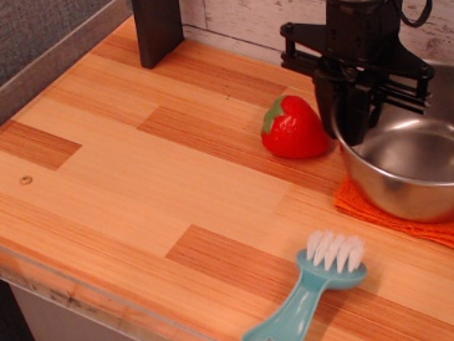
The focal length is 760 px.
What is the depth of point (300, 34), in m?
0.469
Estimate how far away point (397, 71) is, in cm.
44.2
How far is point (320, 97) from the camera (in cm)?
48.1
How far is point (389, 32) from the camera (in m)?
0.462
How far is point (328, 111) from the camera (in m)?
0.485
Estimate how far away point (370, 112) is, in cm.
46.6
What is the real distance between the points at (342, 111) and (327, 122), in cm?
1.6
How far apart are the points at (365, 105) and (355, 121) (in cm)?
1.7
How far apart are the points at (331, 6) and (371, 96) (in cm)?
5.9
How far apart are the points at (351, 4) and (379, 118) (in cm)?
10.2
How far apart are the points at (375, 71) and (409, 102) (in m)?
0.029
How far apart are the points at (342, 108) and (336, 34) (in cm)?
6.9
